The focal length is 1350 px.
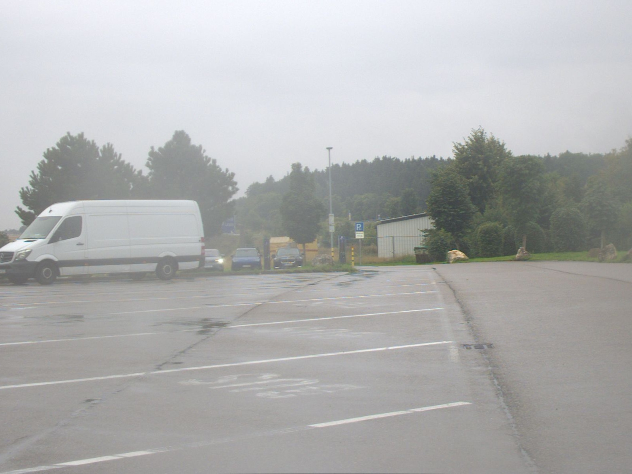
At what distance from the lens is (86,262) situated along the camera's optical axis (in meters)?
41.4

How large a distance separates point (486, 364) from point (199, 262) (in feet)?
103

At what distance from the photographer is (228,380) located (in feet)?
40.2

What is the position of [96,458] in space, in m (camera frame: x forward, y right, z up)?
(8.36, -1.36, -1.36)

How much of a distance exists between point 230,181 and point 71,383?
40.3 m

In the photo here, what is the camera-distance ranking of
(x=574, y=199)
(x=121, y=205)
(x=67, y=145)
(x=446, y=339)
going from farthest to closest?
1. (x=574, y=199)
2. (x=67, y=145)
3. (x=121, y=205)
4. (x=446, y=339)

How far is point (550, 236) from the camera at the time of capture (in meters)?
71.8

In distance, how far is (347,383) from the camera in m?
11.8

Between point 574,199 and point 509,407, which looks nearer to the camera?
point 509,407

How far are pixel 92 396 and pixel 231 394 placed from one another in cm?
115

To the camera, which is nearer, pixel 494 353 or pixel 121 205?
pixel 494 353

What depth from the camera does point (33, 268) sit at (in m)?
40.7

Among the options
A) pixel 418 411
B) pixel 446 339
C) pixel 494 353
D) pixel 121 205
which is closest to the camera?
pixel 418 411

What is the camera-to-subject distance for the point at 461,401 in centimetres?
1058

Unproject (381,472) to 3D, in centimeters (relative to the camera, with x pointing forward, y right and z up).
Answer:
(778, 38, -134)

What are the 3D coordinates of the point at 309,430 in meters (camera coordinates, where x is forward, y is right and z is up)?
(9.29, -0.04, -1.32)

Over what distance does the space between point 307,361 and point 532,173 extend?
57493 mm

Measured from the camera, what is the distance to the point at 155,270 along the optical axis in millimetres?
43066

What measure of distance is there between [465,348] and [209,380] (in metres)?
3.63

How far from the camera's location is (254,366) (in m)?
13.2

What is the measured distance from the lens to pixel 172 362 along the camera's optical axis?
44.6 ft

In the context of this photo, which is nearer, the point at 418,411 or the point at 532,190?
the point at 418,411

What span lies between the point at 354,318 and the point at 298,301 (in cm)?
393
